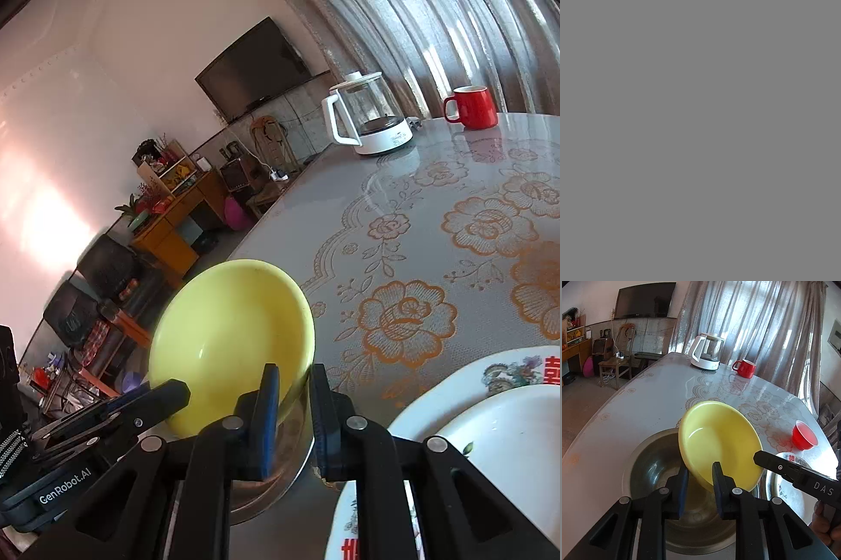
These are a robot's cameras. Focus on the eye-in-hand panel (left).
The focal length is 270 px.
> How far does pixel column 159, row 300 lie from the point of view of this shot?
2.6 metres
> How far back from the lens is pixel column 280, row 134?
2.0 metres
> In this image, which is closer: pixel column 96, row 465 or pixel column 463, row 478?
pixel column 463, row 478
